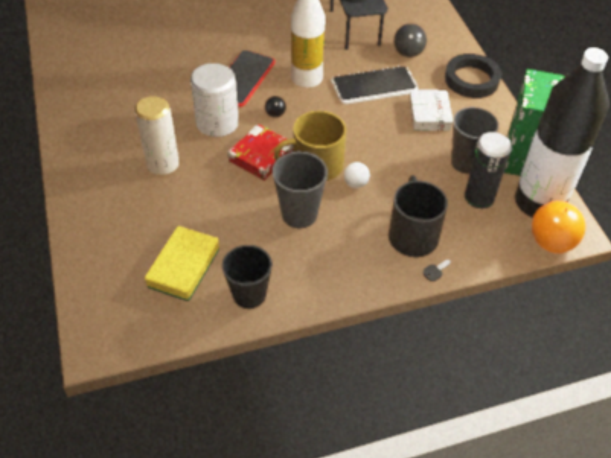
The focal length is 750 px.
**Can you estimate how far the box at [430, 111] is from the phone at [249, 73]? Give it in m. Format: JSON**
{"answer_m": 0.35}

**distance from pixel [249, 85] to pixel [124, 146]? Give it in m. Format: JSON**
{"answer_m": 0.26}

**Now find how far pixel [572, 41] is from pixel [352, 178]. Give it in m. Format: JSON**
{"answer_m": 1.77}

